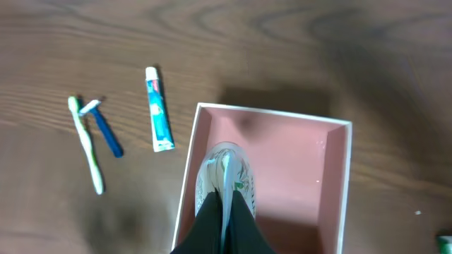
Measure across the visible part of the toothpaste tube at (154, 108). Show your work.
Real size ≈ 14.6 cm
Edge pixels: (146, 68), (164, 150)
Size in the image = sqrt((164 - 146)^2 + (150 - 68)^2) = 84 px
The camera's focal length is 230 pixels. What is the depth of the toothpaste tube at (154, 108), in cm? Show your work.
Distance = focal length * real size / size in the image = 230 * 14.6 / 84 = 40.0 cm
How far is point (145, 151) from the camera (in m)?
0.398
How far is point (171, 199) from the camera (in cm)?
37.9
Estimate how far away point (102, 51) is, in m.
0.441
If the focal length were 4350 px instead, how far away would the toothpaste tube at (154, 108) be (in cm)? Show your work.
Distance = focal length * real size / size in the image = 4350 * 14.6 / 84 = 756.1 cm
